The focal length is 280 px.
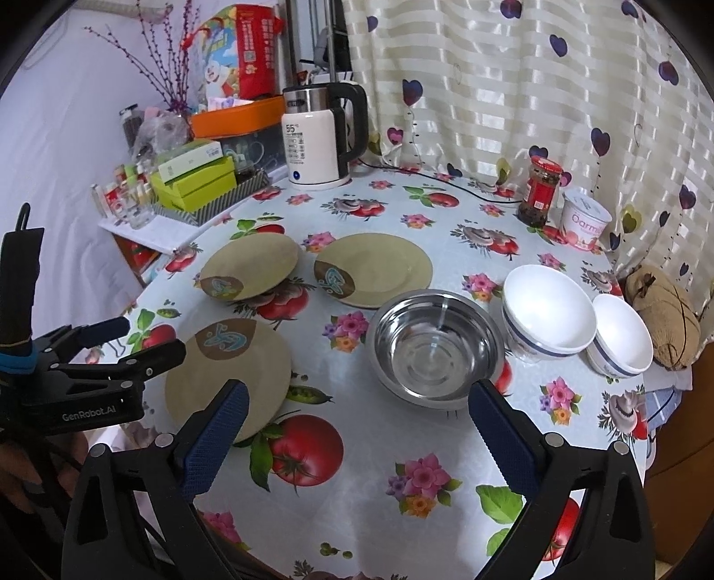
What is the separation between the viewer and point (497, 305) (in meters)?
0.31

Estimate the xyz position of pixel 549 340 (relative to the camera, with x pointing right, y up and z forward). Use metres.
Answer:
(0.210, -0.040, 0.243)

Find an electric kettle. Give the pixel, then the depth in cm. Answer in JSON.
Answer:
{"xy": [323, 135], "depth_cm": 47.4}

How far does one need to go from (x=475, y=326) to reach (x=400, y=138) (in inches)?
21.99

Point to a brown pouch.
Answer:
(662,321)

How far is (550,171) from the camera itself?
1.163 ft

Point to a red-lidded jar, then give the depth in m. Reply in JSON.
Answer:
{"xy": [541, 190], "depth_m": 0.389}

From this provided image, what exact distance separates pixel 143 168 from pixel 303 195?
2.165 ft

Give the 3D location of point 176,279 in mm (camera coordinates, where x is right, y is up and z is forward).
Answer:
(-293, 38, 378)

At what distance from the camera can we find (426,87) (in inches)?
16.78

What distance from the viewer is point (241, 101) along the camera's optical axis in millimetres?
492

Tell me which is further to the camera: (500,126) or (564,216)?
(500,126)

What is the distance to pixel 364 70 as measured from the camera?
42.9 centimetres

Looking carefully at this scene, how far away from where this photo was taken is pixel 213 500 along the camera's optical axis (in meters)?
0.17

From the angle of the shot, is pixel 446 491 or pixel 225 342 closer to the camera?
pixel 446 491

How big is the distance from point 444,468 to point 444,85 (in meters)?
0.63

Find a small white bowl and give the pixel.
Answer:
(622,338)

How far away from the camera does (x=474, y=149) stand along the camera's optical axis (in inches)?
20.39

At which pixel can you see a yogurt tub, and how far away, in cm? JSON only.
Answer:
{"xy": [585, 225], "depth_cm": 36.2}

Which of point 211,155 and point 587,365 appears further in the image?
point 211,155

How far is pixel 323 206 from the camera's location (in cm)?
49.7

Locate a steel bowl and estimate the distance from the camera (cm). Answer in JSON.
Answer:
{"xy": [435, 348], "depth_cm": 27.4}

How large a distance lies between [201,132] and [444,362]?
2.732ft
